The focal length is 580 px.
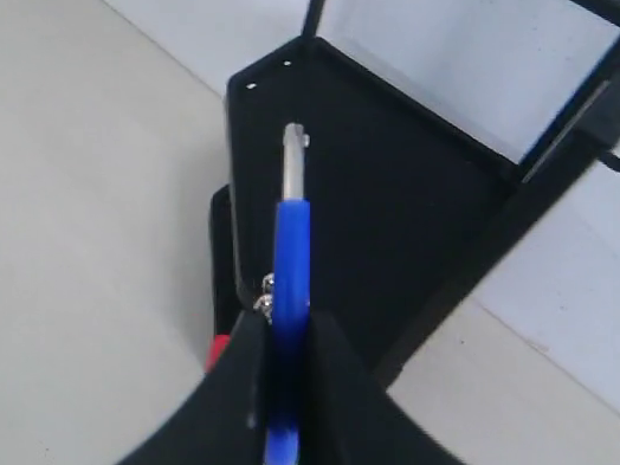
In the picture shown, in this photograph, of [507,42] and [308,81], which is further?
[308,81]

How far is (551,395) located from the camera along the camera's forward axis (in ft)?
1.822

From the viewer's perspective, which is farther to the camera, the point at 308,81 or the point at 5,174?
the point at 5,174

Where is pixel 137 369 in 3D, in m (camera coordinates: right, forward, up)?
(-0.144, 0.491, -0.114)

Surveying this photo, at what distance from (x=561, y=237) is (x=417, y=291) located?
0.183 m

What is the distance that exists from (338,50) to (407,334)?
0.311 m

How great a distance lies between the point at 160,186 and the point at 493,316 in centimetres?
36.3

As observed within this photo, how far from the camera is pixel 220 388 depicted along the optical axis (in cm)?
8.6

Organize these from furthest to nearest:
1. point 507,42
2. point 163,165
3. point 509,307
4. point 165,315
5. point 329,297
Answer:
1. point 163,165
2. point 509,307
3. point 165,315
4. point 507,42
5. point 329,297

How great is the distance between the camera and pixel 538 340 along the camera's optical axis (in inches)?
22.55

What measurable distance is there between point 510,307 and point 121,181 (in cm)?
40.7

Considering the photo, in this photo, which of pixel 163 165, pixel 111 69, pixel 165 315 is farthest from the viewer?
pixel 111 69

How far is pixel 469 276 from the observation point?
223 millimetres

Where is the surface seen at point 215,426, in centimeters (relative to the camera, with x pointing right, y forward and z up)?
(-1.2, 7.6, -2.5)

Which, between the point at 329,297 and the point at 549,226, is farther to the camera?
the point at 549,226

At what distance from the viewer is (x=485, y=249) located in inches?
8.26

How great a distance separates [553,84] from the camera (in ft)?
1.371

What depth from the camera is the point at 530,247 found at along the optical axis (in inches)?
20.28

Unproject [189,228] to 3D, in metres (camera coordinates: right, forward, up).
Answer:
(-0.120, 0.581, 0.004)

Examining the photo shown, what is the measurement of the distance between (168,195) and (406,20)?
0.293m

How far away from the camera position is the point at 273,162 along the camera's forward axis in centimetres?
41.9

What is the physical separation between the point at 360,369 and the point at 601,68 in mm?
339

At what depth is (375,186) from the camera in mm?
422
